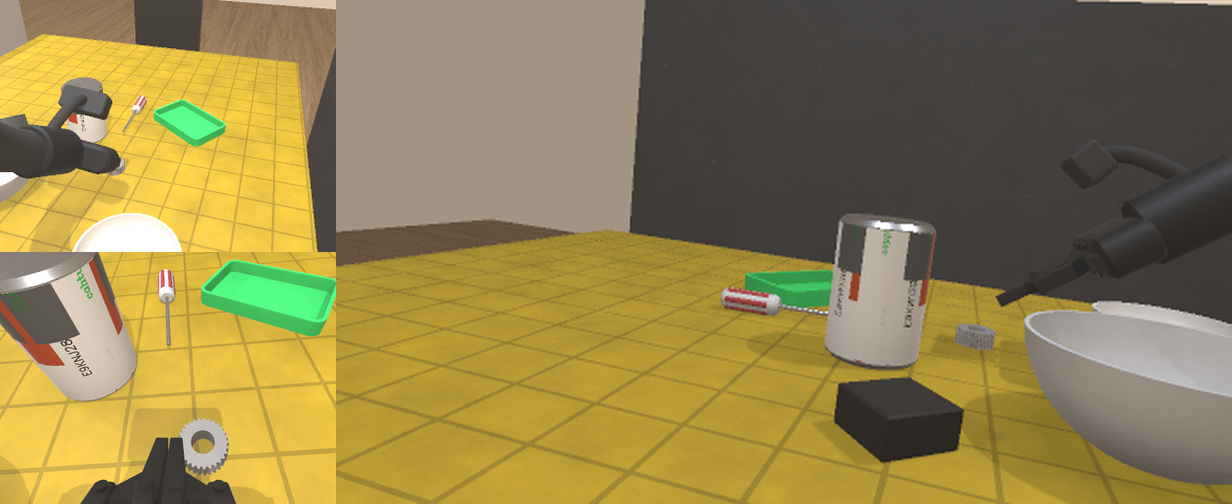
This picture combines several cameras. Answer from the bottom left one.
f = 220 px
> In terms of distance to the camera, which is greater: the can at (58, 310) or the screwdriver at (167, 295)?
The screwdriver
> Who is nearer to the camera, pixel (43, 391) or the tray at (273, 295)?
Pixel (43, 391)
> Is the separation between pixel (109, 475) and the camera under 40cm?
Yes
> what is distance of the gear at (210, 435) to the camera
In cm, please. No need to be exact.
15cm
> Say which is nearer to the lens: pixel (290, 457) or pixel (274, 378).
Pixel (290, 457)
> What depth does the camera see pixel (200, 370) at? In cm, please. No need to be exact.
20cm
